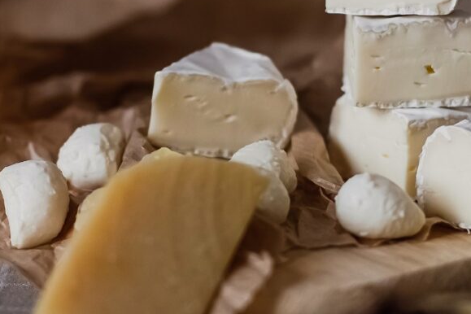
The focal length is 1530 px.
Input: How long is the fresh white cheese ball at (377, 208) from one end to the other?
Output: about 1.3 inches
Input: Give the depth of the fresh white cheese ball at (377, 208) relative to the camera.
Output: about 22.3 inches
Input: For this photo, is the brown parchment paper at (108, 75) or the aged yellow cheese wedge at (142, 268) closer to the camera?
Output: the aged yellow cheese wedge
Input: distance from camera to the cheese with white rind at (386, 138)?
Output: about 24.4 inches
